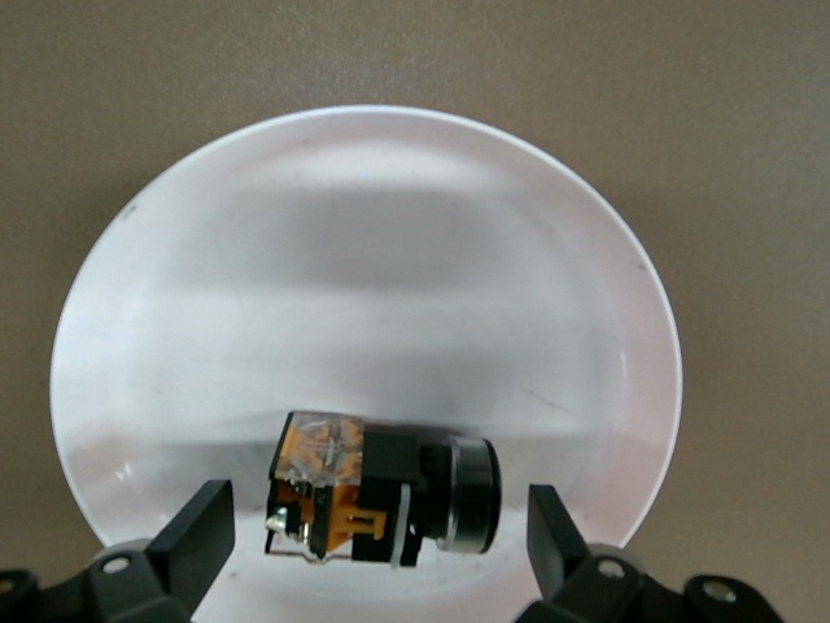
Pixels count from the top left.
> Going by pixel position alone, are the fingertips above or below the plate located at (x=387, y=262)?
Below
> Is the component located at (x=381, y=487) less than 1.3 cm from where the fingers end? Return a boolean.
False
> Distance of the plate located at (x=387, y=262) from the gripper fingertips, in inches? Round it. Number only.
3
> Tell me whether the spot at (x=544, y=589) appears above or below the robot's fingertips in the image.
Below
